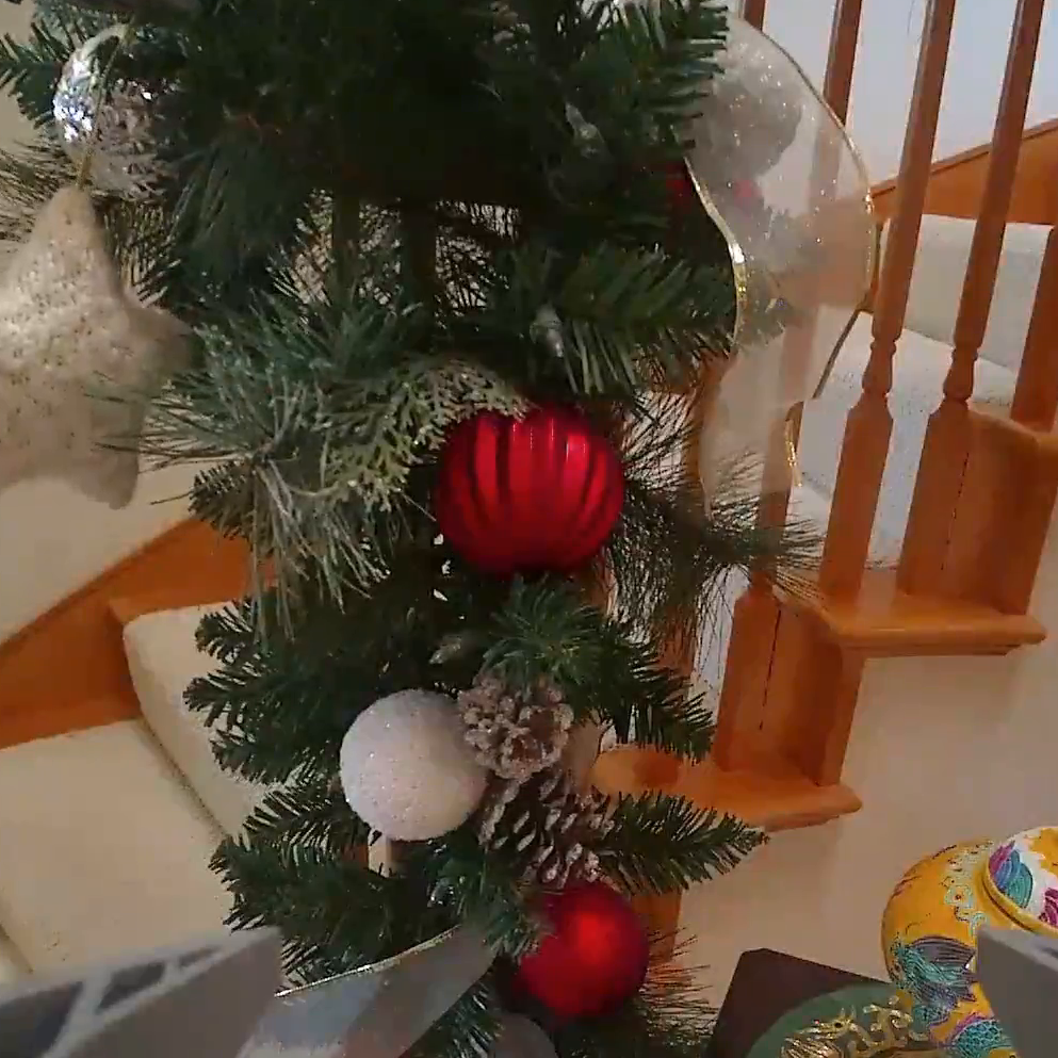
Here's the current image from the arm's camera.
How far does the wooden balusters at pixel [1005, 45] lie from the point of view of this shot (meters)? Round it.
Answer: about 0.89 meters
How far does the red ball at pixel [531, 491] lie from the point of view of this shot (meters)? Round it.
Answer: about 0.39 meters
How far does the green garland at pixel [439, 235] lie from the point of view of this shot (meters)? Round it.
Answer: about 0.42 meters
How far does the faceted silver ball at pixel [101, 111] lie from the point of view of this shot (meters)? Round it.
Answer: about 0.41 meters
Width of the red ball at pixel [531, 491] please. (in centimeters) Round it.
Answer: about 7 centimeters
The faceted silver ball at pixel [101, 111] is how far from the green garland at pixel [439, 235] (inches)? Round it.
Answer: about 6 inches
